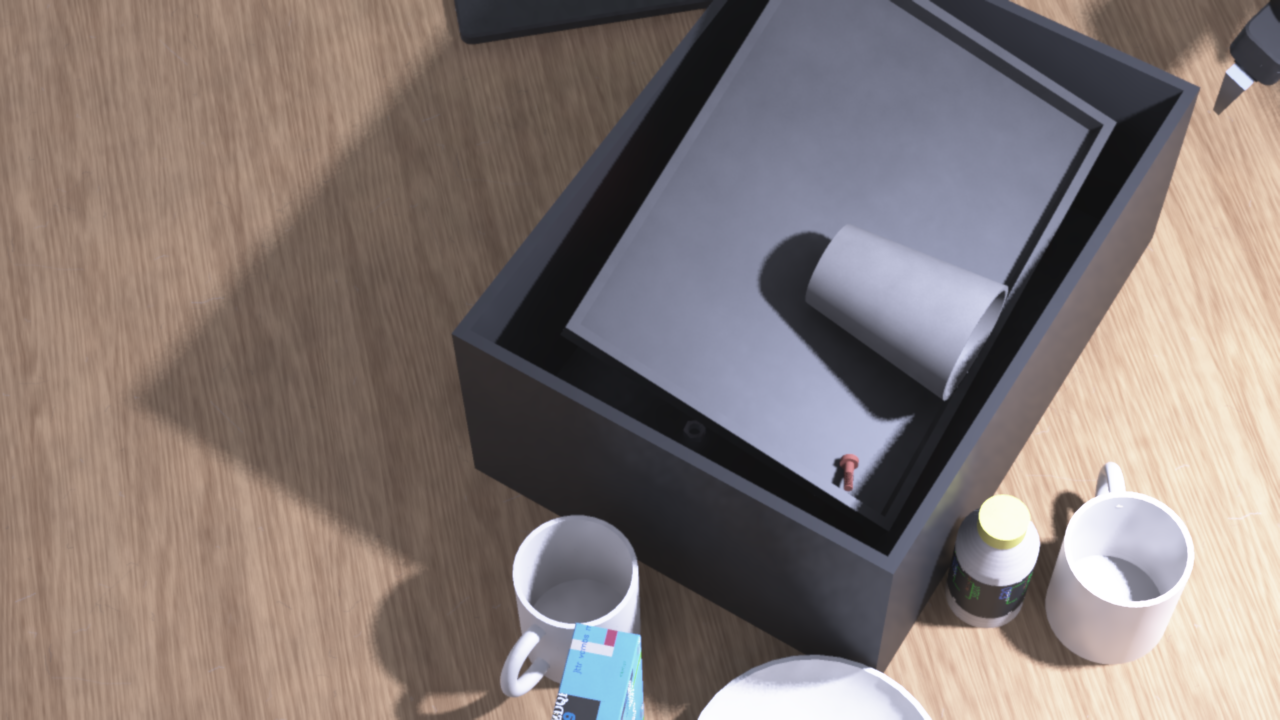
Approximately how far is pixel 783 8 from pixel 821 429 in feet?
0.900

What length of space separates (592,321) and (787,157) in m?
0.168

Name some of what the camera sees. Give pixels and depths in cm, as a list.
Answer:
- mug (568,590): 143.0 cm

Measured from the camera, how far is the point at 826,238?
1.407 meters

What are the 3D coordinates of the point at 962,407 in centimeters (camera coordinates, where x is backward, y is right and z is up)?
(-149.5, 21.5, -3.2)

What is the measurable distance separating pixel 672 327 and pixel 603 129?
29.2 cm

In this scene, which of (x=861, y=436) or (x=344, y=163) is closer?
(x=861, y=436)

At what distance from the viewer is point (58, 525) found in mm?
1465

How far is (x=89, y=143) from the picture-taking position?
162.4 centimetres

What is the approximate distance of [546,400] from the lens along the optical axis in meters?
1.333

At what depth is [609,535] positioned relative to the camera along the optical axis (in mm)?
1366

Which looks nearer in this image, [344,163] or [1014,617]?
[1014,617]

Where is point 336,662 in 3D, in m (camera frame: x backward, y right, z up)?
(-1.412, -0.191, -0.191)

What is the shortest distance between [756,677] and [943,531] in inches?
5.71

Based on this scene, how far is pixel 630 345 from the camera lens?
1366 mm

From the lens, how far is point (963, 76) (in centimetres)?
145.0

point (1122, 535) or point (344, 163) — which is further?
point (344, 163)

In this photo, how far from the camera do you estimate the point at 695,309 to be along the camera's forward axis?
4.526ft
